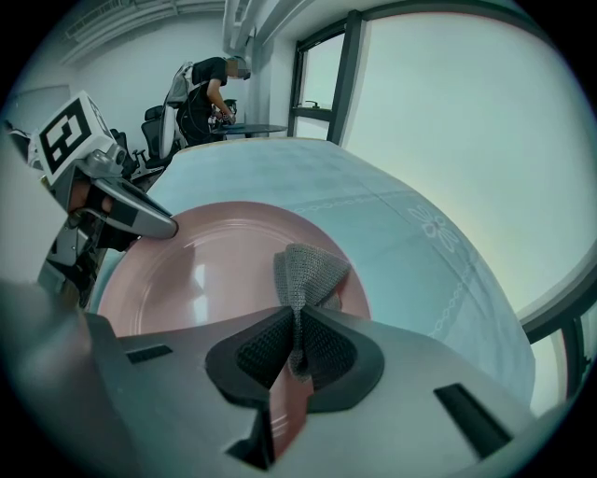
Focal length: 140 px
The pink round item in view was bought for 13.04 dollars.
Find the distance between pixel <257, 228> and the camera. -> Around 17.4 centimetres
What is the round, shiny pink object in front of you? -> A pink plate
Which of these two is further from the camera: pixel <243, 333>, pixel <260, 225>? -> Pixel <260, 225>
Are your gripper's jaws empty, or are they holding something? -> They are holding something, as a piece of fabric is pinched between them.
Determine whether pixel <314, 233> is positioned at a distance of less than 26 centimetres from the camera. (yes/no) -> Yes
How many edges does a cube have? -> A cube has 12 edges.
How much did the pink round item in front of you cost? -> The pink round item cost 13.04 dollars.
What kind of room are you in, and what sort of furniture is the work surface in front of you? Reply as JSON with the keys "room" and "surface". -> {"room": "indoor room with large windows", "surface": "table covered with a light blue tablecloth"}
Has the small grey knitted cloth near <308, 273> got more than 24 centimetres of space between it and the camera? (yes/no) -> No
